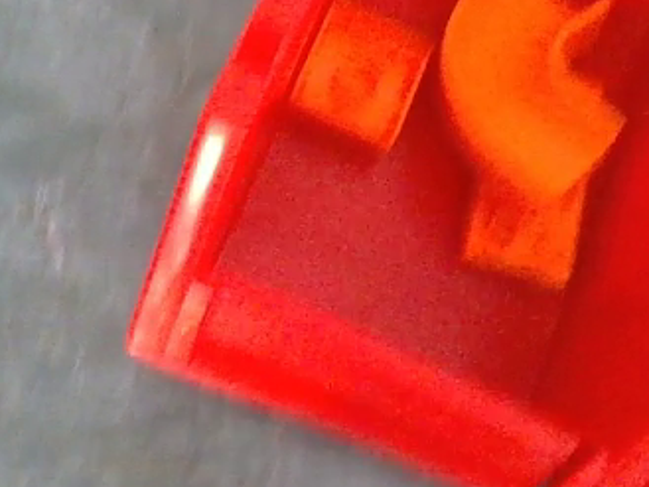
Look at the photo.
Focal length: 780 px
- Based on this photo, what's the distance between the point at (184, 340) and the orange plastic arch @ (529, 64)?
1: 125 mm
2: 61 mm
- 1
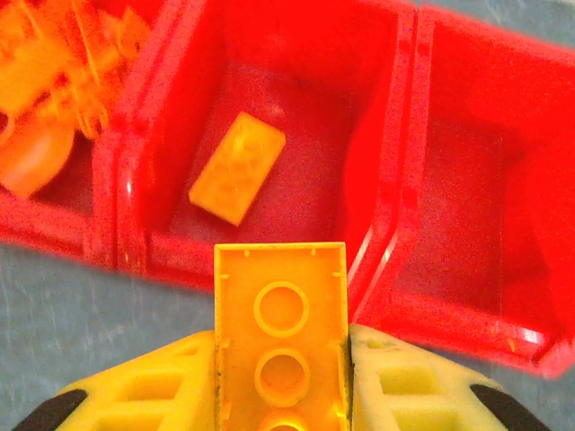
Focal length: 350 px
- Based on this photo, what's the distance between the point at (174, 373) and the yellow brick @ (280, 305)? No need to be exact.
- 27 mm.
